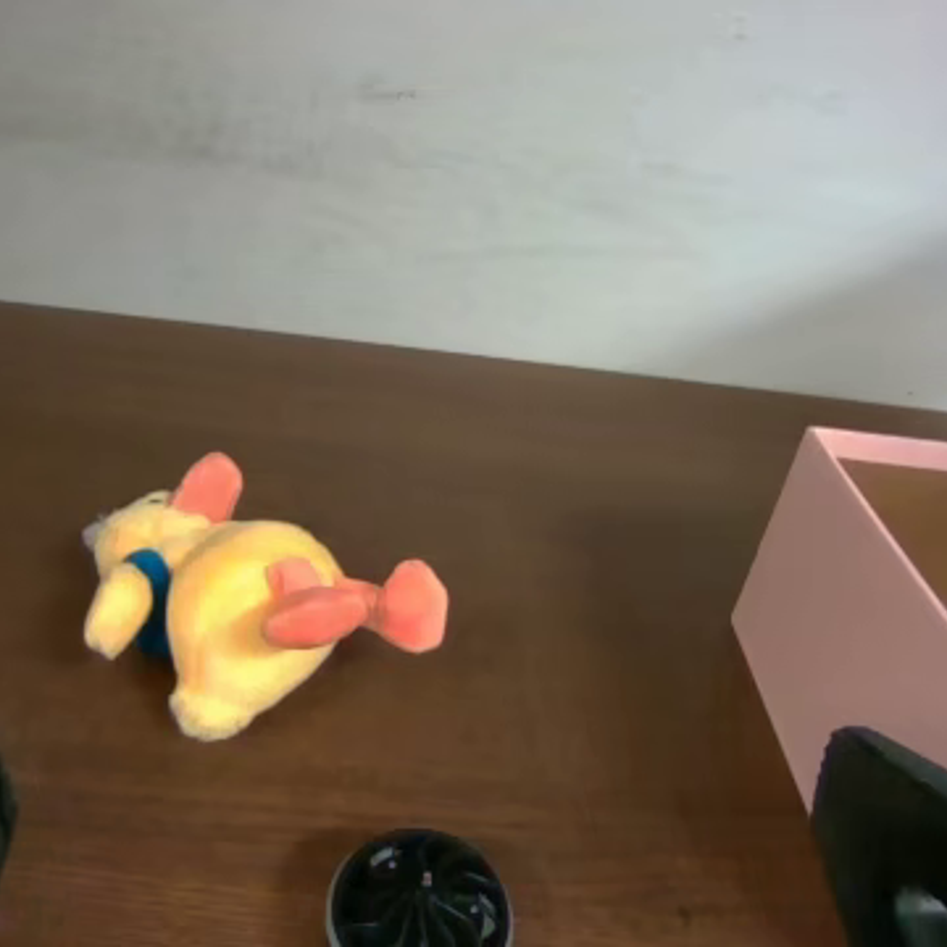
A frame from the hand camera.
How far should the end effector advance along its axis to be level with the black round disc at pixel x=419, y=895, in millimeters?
roughly 92 millimeters
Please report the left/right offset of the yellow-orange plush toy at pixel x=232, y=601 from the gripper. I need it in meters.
0.061 meters left
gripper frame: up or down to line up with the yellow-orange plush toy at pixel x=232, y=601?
down
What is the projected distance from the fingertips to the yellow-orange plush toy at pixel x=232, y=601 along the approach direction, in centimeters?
roughly 17.4 centimeters
